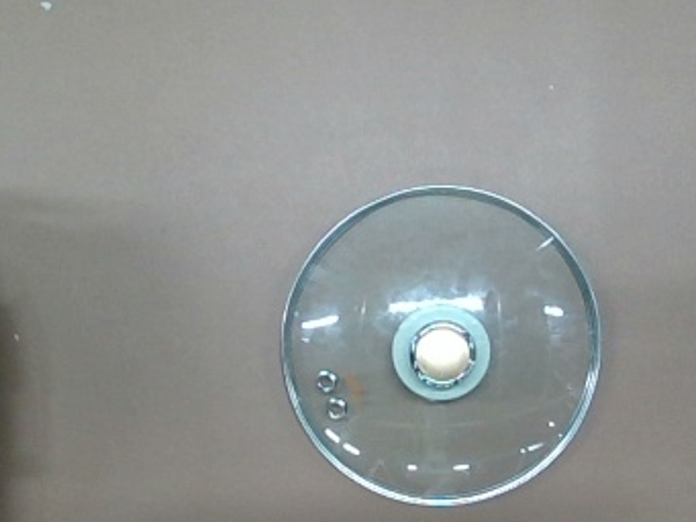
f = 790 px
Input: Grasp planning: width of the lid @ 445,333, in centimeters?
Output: Around 23.7 cm, I'd say.
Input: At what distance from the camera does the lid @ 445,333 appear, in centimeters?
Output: Looks like 55.4 cm.
